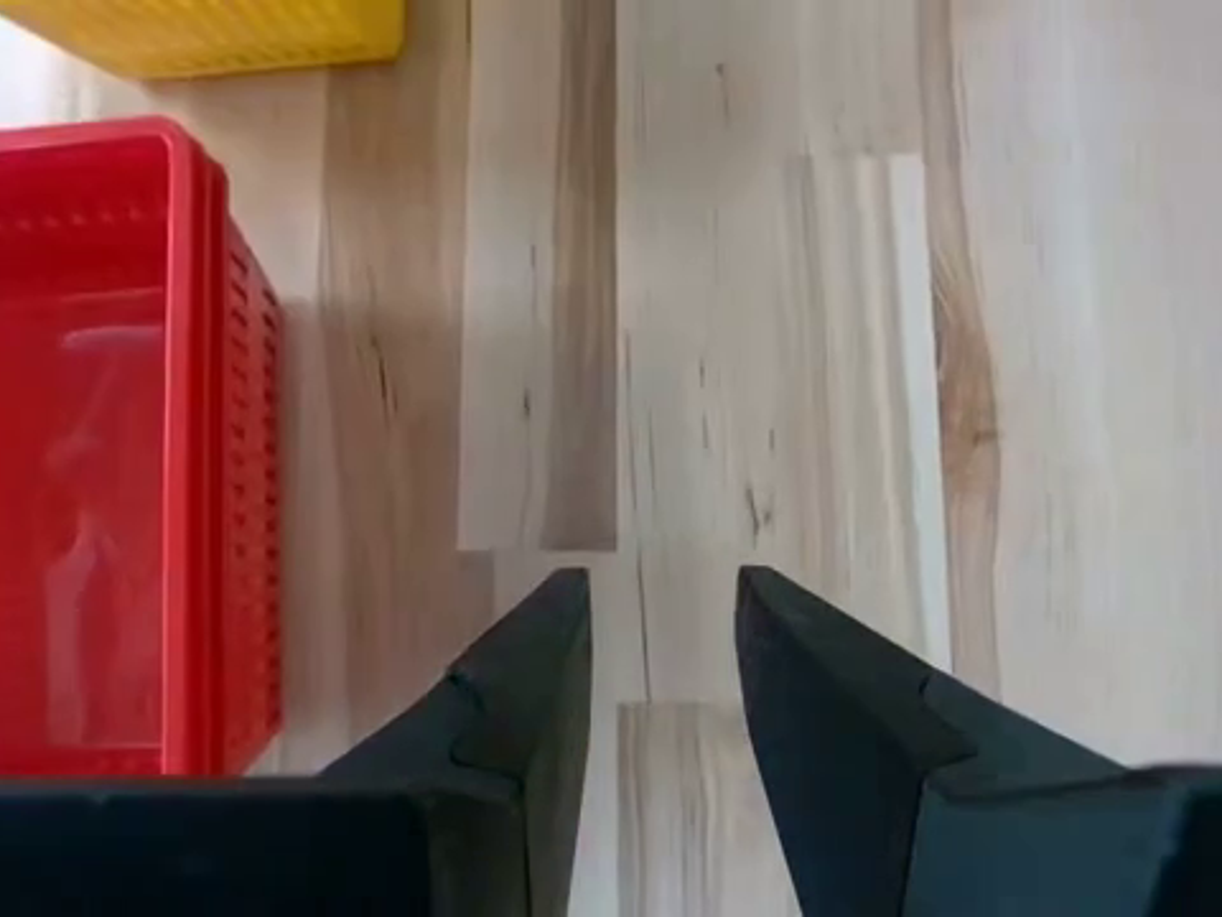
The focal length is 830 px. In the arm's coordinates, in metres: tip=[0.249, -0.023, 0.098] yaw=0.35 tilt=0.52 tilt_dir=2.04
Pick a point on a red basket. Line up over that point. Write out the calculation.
Red basket: at (6, 459)
Spot straight below the gripper: (667, 608)
Gap right in the picture ≈ -0.186 m
Gap up in the picture ≈ 0.041 m
Picture right, in the arm's axes = (cos(yaw), sin(yaw)) = (cos(0.35), sin(0.35)) = (0.939, 0.343)
Picture up, in the arm's axes = (-sin(yaw), cos(yaw)) = (-0.343, 0.939)
Move = gap right · picture right + gap up · picture up = -0.186 · (0.939, 0.343) + 0.041 · (-0.343, 0.939) = (-0.189, -0.025) m
Goal = tip + move = (0.249, -0.023) + (-0.189, -0.025) = (0.060, -0.048) m
Length of the move = √((-0.189)² + (-0.025)²) = 0.191 m
Already lined up (within 0.02 m)? 0.191 ≥ 0.02, so no
